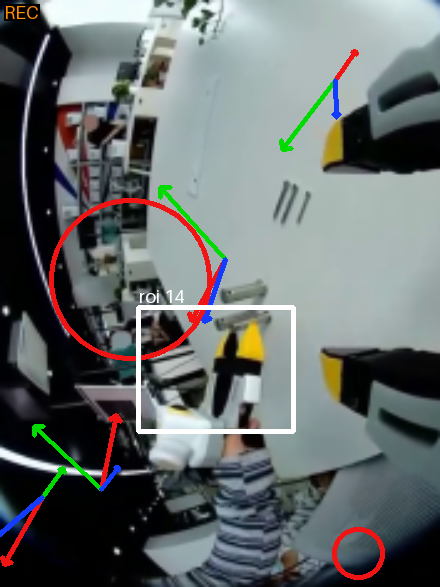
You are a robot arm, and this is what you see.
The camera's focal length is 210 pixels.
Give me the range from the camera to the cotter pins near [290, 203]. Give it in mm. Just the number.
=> 225
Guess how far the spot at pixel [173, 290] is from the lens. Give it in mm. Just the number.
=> 738
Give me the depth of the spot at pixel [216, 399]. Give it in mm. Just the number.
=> 248
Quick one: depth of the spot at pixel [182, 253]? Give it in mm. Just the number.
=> 592
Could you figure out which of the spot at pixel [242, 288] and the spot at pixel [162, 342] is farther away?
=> spot at pixel [162, 342]
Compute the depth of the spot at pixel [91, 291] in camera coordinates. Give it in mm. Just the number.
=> 5307
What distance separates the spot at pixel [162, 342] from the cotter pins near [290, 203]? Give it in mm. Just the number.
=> 2438
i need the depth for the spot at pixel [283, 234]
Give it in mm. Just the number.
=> 247
